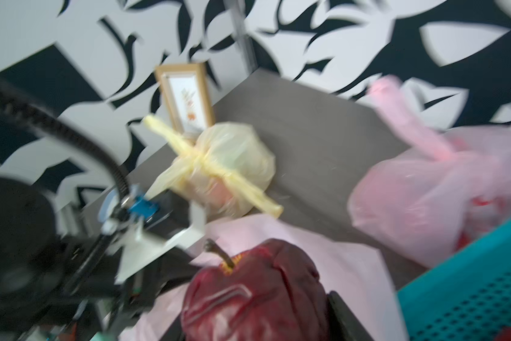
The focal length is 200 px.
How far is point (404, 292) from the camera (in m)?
0.217
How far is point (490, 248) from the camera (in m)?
0.225
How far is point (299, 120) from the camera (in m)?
0.578
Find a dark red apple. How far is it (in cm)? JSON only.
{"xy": [255, 296], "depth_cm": 6.2}
